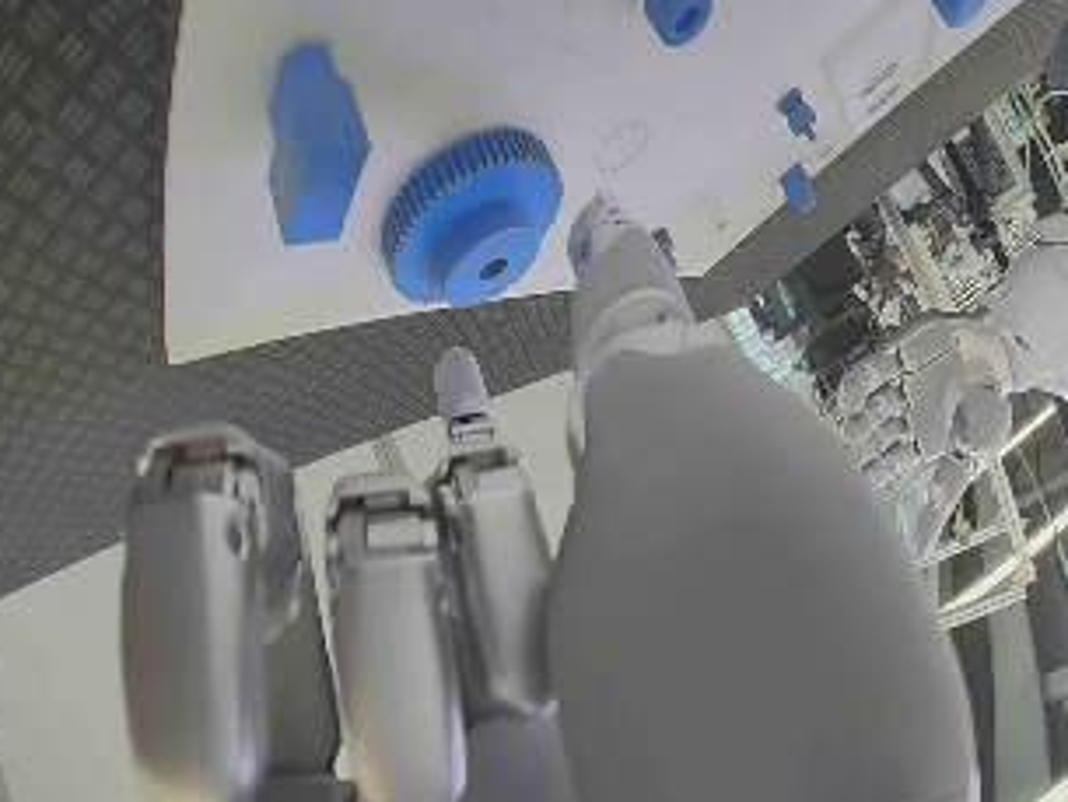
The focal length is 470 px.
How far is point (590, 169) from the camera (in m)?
0.171
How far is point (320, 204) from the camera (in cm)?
7.5
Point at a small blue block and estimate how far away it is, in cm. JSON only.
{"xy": [313, 145], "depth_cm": 6.5}
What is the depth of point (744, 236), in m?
0.386
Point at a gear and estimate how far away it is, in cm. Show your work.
Pixel: (470, 218)
Opposite edges: (400, 292), (544, 148)
Size in the image = sqrt((544 - 400)^2 + (292 - 148)^2) = 204 px
Real size: about 5.6 cm
Distance from the camera = focal length * real size / size in the image = 470 * 5.6 / 204 = 12.9 cm
